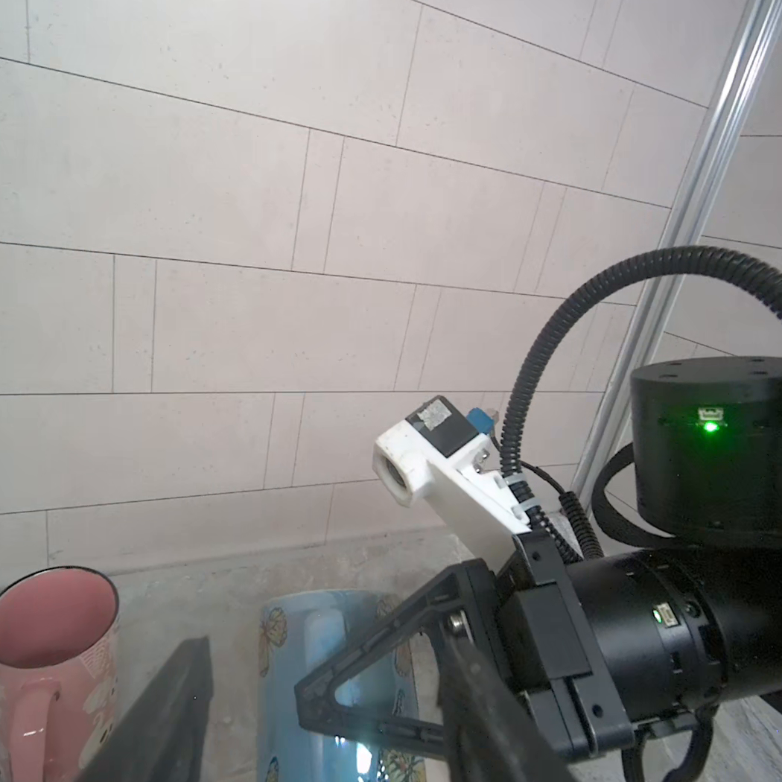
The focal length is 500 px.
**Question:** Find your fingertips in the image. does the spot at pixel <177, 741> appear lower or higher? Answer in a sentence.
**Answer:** In the image, the spot at pixel <177, 741> appears lower than the fingertips.

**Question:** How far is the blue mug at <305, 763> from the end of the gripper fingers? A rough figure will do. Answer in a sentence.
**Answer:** The blue mug at <305, 763> lies roughly 14 cm from the fingertips.

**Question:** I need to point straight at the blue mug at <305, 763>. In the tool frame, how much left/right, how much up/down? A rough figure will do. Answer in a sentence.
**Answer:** The sideways and vertical offset from the gripper's axis to the blue mug at <305, 763> is 1 cm left and 13 cm down.

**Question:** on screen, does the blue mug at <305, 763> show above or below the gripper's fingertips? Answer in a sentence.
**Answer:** In the 2D image, the blue mug at <305, 763> is below the gripper's fingertips.

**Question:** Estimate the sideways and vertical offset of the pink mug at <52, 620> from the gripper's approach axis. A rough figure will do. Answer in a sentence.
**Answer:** To line the gripper up with the pink mug at <52, 620> in its own frame, it should move 21 cm left and 25 cm down.

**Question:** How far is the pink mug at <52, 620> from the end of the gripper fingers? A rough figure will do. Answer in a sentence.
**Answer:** The pink mug at <52, 620> lies roughly 39 cm from the fingertips.

